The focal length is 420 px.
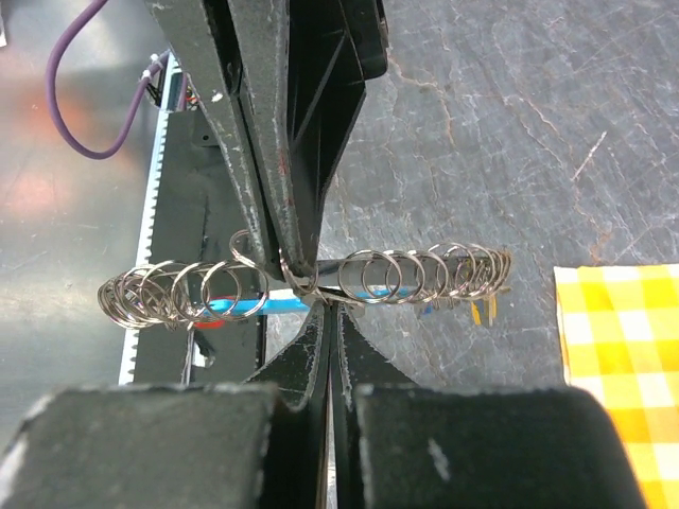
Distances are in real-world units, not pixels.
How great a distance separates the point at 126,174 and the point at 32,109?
16.6cm

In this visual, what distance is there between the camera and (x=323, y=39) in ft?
0.44

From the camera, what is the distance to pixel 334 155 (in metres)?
0.14

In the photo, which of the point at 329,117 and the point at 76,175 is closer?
the point at 329,117

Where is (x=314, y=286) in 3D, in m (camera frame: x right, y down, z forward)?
(-0.007, 0.010, 0.134)

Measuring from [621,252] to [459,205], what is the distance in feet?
0.48

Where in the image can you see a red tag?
(210,323)

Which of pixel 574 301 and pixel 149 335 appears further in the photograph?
pixel 149 335

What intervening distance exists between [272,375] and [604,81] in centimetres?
49.2

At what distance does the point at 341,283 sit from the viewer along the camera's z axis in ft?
0.46

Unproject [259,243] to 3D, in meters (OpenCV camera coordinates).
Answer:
(-0.022, -0.003, 0.119)

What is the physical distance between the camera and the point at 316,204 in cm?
13.4

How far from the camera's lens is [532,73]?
43.6 centimetres

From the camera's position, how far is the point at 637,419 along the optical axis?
318 millimetres

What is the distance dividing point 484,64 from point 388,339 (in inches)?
12.40

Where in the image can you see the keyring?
(424,276)

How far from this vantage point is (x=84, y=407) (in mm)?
33

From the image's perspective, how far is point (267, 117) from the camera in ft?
0.35

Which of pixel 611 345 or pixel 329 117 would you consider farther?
pixel 611 345

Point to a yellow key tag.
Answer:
(485, 310)
